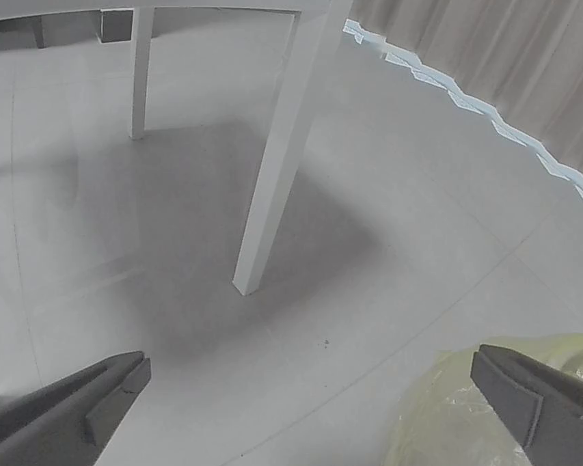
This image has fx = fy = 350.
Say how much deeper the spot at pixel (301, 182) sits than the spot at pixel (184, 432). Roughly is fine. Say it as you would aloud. thirteen inches
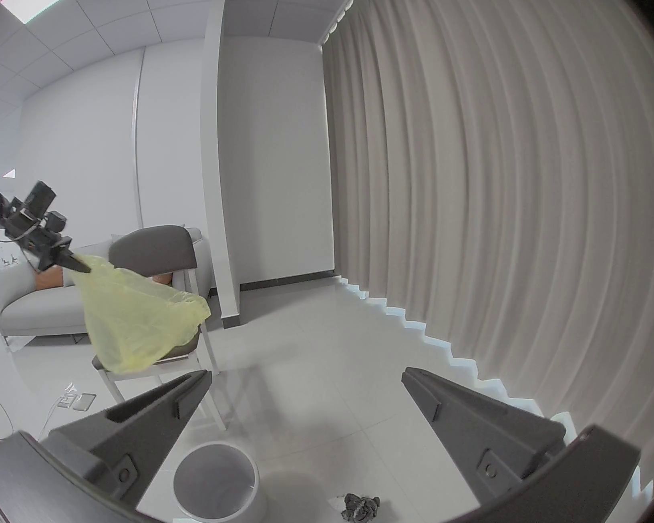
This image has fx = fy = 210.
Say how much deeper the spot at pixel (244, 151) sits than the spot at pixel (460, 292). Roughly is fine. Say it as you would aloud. thirty-two inches
